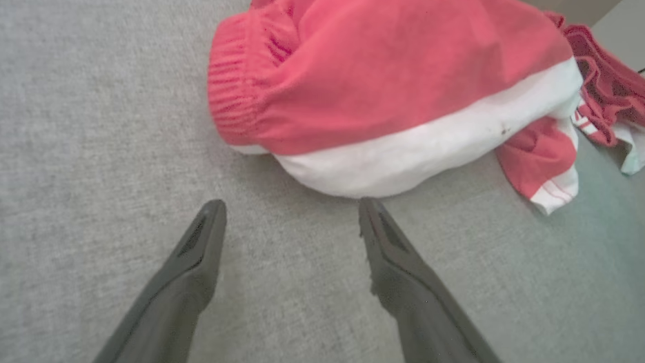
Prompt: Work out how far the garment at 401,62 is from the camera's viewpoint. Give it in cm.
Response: 13.0 centimeters

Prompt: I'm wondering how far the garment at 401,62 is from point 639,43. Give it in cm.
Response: 90.3 centimeters

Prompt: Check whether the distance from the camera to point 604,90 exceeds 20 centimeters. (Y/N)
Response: Y

